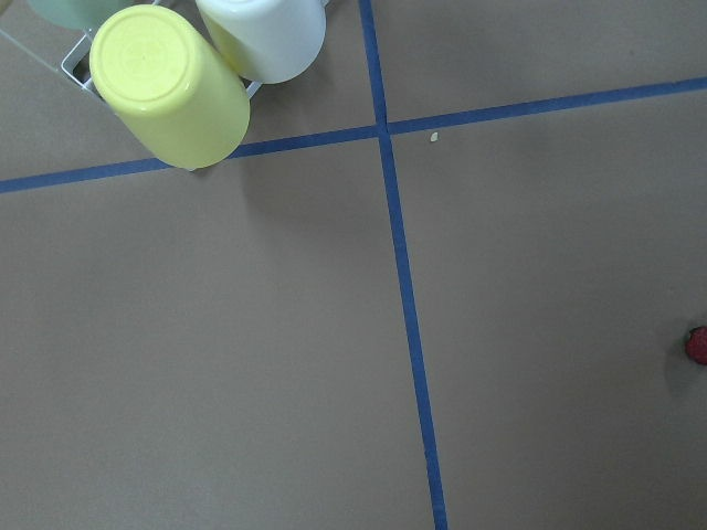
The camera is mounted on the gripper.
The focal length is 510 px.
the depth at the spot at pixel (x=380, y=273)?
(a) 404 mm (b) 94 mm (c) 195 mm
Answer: a
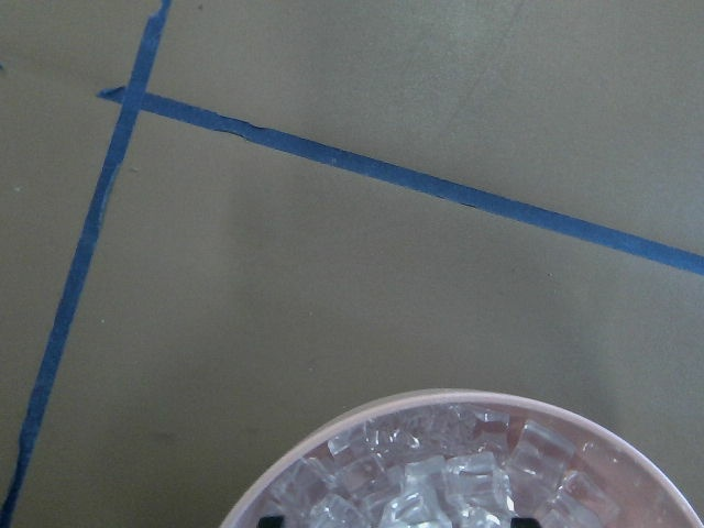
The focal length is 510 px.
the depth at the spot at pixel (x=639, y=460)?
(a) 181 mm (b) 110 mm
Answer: a
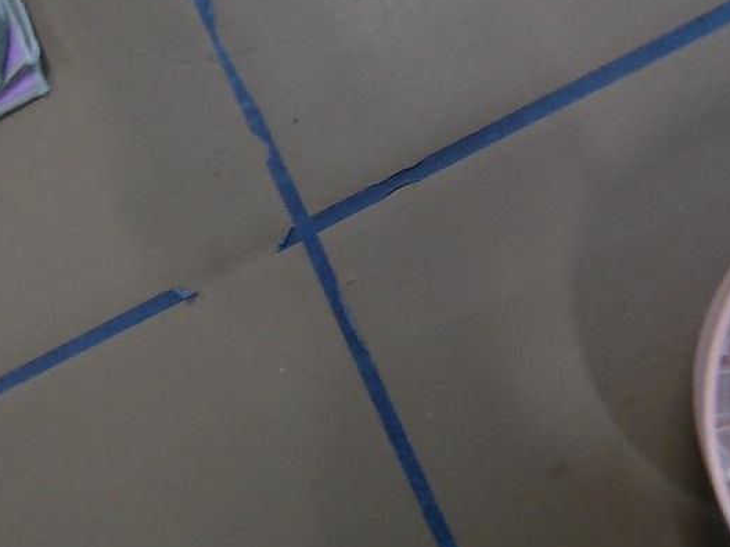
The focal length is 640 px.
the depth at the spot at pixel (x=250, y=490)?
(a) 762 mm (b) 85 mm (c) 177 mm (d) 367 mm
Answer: d
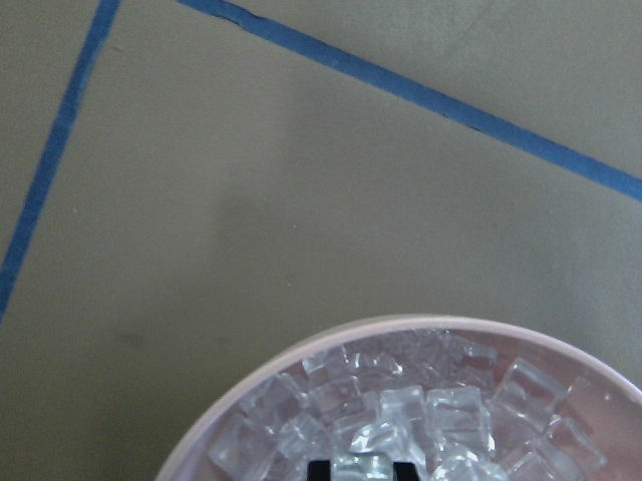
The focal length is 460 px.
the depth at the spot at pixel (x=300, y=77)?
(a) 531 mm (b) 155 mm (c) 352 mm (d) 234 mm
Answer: d
